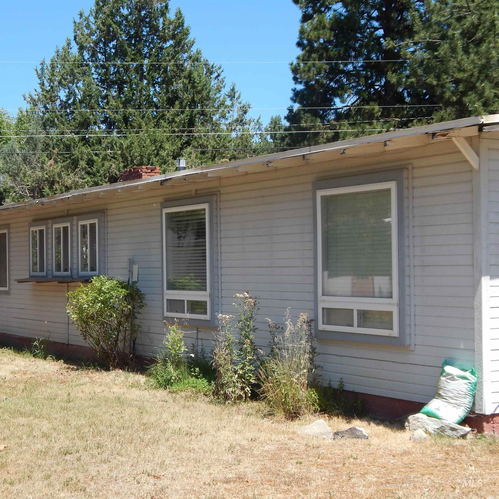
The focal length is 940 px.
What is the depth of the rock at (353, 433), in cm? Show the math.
Edges: (332, 434), (367, 433)
True size ≈ 30.4 cm
Size in the image = √((367 − 332)² + (434 − 433)²) = 35 px
Depth = focal length × true size ÷ size in the image = 940 × 30.4 ÷ 35 = 816.5 cm
